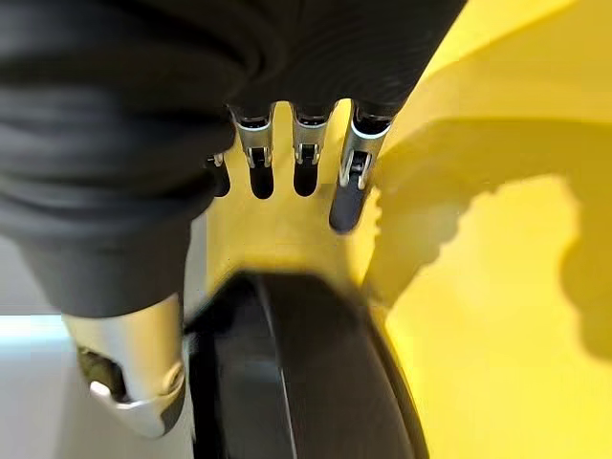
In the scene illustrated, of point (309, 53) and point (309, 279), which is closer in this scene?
point (309, 53)

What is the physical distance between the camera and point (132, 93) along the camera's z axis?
1.71 inches

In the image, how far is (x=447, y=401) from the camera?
0.456 feet

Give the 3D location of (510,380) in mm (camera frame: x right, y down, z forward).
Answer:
(93, 58, 129)

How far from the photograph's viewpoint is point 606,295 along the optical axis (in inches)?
4.40

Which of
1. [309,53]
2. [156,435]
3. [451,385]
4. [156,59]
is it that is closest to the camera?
[156,59]

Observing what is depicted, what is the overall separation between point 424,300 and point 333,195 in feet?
0.237

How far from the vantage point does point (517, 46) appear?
0.133 m

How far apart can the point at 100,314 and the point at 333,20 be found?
7.4 cm

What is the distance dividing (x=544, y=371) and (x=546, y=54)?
0.430 ft

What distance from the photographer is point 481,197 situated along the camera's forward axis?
14.5 cm

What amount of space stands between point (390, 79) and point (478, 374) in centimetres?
12.9

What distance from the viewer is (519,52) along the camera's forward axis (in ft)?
0.434

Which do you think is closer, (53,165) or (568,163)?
(53,165)

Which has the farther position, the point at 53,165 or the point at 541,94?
the point at 541,94

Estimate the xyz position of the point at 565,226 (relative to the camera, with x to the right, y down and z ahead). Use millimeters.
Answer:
(114, -7, 125)

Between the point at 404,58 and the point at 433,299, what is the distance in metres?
0.115

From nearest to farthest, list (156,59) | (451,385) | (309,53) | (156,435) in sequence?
(156,59) → (309,53) → (156,435) → (451,385)

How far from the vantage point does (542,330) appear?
0.124 meters

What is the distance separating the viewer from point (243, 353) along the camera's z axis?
0.199 meters

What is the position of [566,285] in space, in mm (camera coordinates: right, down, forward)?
(111, 17, 122)

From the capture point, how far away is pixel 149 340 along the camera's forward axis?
0.248 feet

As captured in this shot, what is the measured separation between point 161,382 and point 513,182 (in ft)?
0.536
